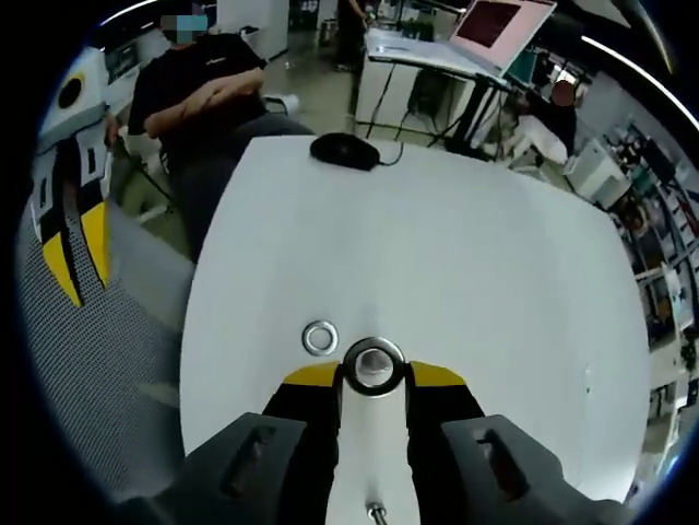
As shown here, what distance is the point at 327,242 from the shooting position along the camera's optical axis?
273 millimetres

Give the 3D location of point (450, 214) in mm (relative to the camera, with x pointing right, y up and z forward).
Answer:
(128, 70, 325)

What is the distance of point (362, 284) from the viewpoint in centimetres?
25.5

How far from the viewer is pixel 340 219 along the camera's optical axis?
29.2 centimetres

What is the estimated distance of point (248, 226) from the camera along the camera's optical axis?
0.269m

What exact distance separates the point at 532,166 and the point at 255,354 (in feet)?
8.563

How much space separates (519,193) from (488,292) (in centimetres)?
27.6

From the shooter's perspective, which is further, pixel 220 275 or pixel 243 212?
pixel 243 212

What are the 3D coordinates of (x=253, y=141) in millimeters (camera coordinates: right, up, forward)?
(-208, 224, 354)

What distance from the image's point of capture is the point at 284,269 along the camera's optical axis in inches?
9.83

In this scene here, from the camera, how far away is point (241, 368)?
193 mm

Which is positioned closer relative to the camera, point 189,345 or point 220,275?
point 189,345

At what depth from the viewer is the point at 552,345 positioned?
0.247 m

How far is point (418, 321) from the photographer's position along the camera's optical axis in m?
0.244

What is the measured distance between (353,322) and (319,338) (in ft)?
0.128

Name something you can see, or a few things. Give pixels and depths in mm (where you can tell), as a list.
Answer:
- mouse [344, 150]: 325 mm
- spare washer [320, 337]: 221 mm
- seated person [203, 94]: 453 mm
- gripped washer [374, 365]
- counter [481, 283]: 277 mm

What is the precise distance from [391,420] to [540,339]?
0.239m
